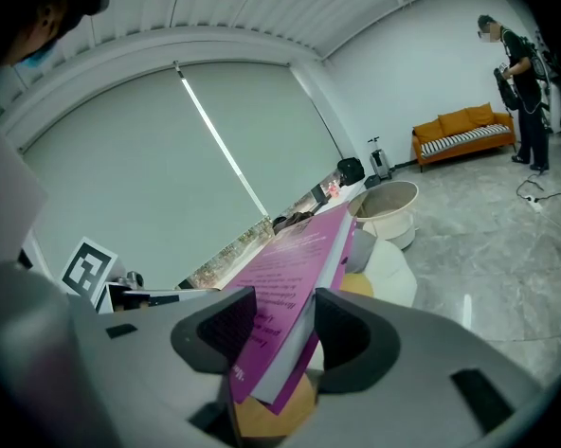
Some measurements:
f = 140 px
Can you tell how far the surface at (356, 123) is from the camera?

about 2.112m

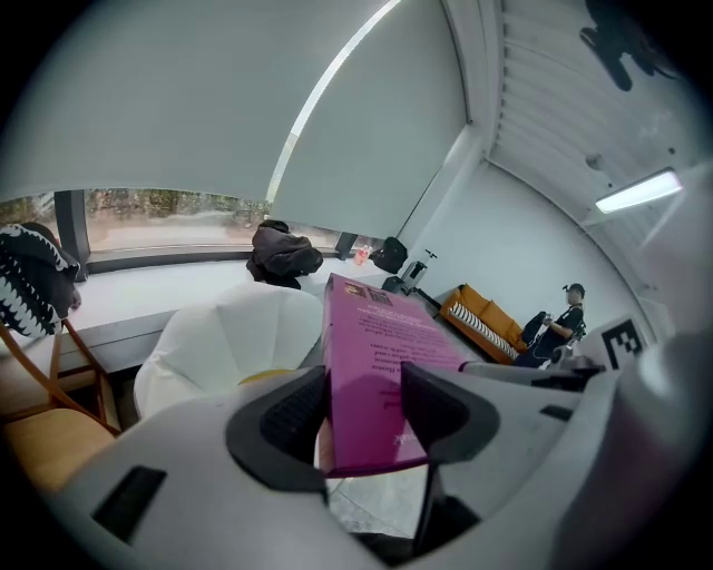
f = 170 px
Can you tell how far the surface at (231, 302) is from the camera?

about 0.511m

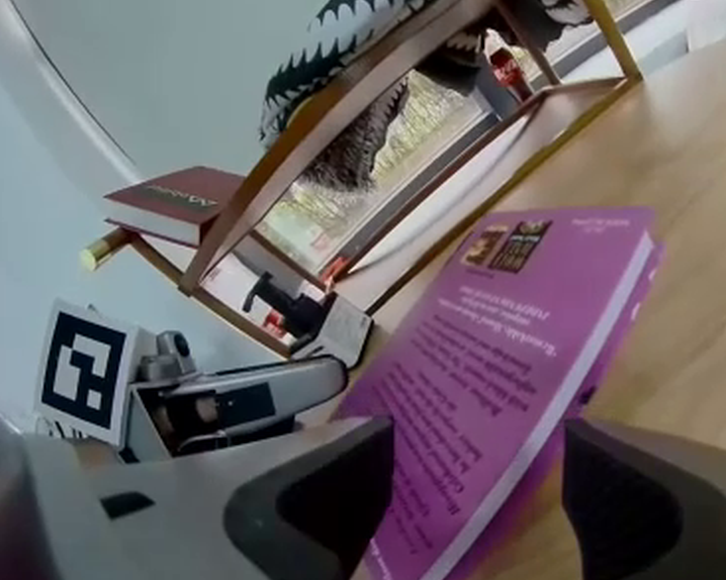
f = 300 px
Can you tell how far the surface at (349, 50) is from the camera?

about 0.246m

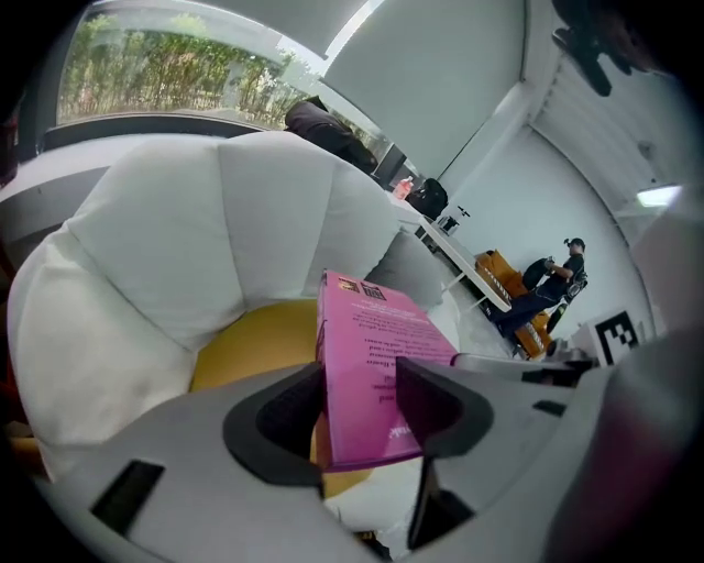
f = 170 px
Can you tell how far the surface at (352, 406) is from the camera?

about 0.079m

